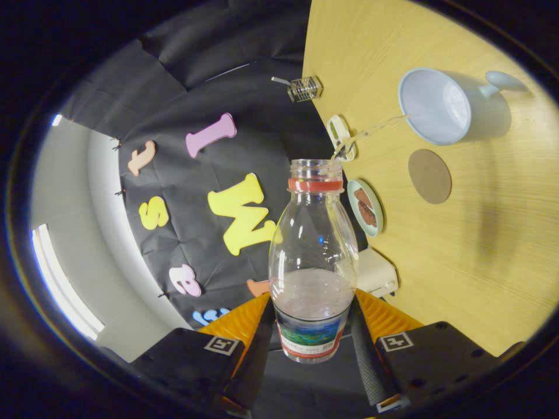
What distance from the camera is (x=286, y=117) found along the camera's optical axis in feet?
2.594

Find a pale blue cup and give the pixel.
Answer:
(435, 106)

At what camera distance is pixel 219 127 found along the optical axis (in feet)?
2.826

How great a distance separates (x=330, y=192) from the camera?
95mm

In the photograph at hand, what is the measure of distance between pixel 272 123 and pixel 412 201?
0.737 metres

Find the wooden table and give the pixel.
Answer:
[512,233]

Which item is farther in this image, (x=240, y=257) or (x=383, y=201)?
(x=240, y=257)

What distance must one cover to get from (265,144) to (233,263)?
686mm

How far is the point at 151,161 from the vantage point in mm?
964

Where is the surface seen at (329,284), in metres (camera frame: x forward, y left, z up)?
(0.093, -0.026, -0.047)

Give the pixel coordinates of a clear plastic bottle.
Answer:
(312, 244)

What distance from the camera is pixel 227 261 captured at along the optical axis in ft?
3.082

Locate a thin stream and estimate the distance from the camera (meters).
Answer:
(376, 125), 0.308 meters

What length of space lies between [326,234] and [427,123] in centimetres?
13.1

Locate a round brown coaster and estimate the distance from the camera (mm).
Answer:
[430,176], 213 mm

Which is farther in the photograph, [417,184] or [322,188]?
[417,184]

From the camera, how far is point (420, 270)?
0.304 metres

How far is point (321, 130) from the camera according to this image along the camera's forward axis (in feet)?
2.502

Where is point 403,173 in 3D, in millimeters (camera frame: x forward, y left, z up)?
(285, -218, 79)

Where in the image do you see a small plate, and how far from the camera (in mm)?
(365, 207), 502 mm

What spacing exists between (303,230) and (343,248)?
0.95 inches

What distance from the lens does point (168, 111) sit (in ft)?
3.019

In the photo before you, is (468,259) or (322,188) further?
(468,259)
